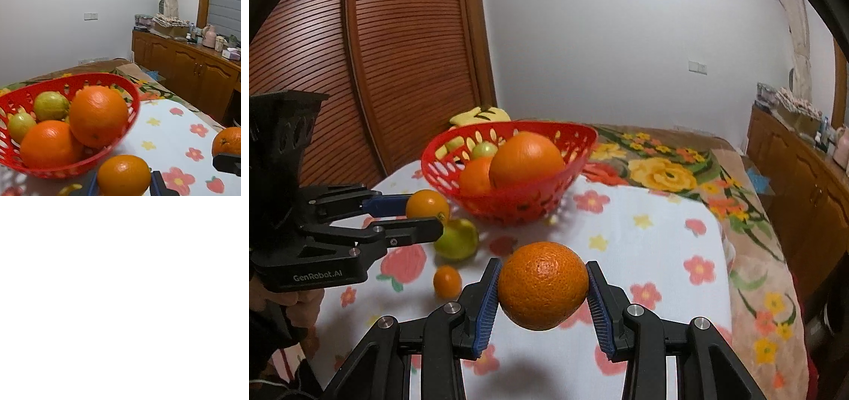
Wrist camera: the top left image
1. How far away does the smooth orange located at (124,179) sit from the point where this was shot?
From where the picture was taken, the smooth orange located at (124,179) is about 0.10 metres away.
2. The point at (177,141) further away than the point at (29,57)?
no
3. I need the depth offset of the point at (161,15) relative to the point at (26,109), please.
Taking the point at (26,109) as the reference, the point at (161,15) is farther away by 1.47 metres.
